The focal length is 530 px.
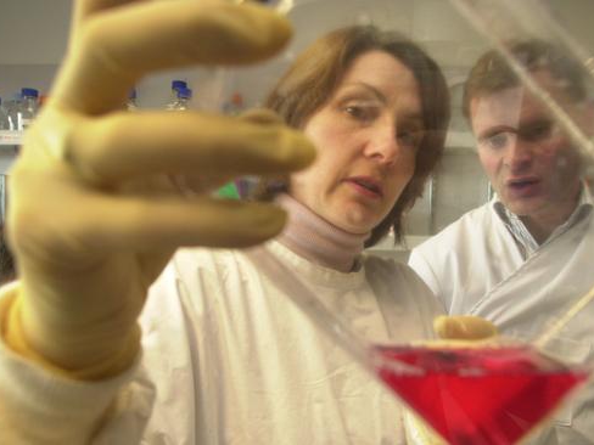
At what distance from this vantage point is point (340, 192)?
0.44 m

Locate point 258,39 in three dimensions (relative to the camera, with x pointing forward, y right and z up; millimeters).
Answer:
(249, -18, 85)

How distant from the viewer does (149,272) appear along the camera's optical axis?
1.26 feet

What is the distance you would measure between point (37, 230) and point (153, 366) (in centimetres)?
34

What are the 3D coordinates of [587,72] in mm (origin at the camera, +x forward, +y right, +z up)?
(356, 200, 104)

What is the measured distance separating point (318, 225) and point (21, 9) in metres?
2.04

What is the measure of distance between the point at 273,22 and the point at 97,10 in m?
0.14

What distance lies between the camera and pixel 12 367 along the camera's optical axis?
1.11 feet

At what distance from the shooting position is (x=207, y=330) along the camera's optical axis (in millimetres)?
628

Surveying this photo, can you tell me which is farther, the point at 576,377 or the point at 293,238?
the point at 293,238

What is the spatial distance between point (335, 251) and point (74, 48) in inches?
13.2

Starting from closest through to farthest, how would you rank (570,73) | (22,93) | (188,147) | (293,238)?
(188,147) → (570,73) → (293,238) → (22,93)

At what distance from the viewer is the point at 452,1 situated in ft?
1.32

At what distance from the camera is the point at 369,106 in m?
0.42

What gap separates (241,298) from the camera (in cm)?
65

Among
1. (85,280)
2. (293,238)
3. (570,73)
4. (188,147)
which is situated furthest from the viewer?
(293,238)

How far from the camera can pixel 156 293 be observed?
63cm

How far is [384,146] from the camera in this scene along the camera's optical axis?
42 centimetres

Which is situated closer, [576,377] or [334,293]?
[576,377]

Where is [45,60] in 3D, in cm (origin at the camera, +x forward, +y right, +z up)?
(203, -94, 61)

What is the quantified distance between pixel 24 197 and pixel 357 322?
310 millimetres

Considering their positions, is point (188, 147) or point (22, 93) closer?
point (188, 147)

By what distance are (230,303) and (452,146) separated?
323mm
